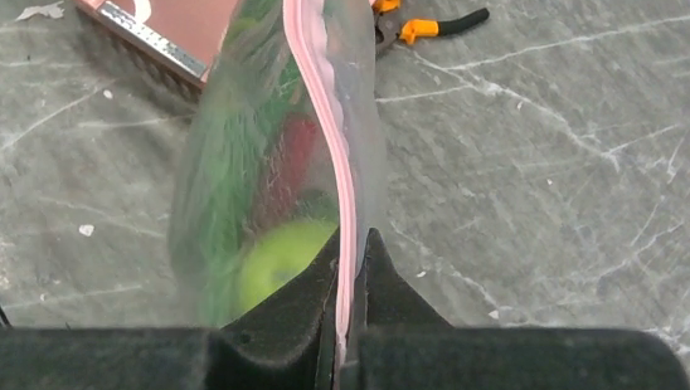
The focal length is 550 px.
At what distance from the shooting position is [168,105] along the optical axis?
1.458 ft

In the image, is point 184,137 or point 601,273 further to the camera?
point 601,273

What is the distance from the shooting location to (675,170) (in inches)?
20.97

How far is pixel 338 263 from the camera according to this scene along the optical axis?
114 mm

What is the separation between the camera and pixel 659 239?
0.517 m

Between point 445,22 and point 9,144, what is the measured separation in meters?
0.371

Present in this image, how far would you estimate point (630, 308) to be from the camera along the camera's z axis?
0.499 meters

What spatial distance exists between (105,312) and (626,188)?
472 millimetres

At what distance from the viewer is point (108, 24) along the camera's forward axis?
1.226 ft

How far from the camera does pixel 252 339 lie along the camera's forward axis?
0.076m

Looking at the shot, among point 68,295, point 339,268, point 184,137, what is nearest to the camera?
point 339,268

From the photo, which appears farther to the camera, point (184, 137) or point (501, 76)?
point (501, 76)

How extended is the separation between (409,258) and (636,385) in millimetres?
438

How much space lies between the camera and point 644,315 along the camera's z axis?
19.74 inches

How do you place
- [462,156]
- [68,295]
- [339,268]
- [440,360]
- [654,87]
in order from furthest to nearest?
1. [654,87]
2. [462,156]
3. [68,295]
4. [339,268]
5. [440,360]

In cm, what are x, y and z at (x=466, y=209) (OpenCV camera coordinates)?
(10.9, 1.3, 48.2)

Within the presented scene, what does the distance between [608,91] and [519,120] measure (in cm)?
11.0

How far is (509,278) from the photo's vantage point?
18.90 inches

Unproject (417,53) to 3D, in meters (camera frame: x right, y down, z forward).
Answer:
(0.067, -0.130, 0.495)

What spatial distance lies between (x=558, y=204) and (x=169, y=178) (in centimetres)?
34.4

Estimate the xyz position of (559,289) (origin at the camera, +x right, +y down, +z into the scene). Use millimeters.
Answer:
(195, 86, 488)

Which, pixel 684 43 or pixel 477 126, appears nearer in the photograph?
pixel 477 126

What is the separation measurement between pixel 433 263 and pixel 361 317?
0.391 meters
